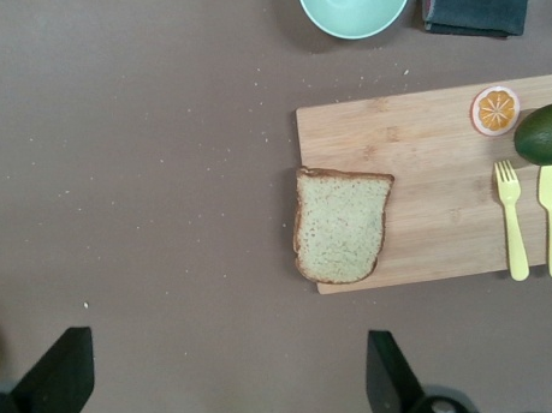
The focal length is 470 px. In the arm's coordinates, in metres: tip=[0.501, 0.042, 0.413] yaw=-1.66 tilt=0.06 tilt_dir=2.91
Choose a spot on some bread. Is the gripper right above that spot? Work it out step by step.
Bread: pixel (340, 205)
Spot straight below the gripper: (255, 162)
Error right in the image ≈ 0.102 m
Error up in the image ≈ -0.049 m
Image right, in the arm's axes = (cos(yaw), sin(yaw)) = (cos(-1.66), sin(-1.66)) = (-0.089, -0.996)
Image up, in the arm's axes = (-sin(yaw), cos(yaw)) = (0.996, -0.089)
Move = error right × image right + error up × image up = 0.102 × (-0.089, -0.996) + (-0.049) × (0.996, -0.089) = (-0.058, -0.097) m
Goal = tip + move = (0.501, 0.042) + (-0.058, -0.097) = (0.443, -0.055) m
Distance to move = √((-0.058)² + (-0.097)²) = 0.113 m
Lined up (within 0.02 m)? 0.113 ≥ 0.02, so no
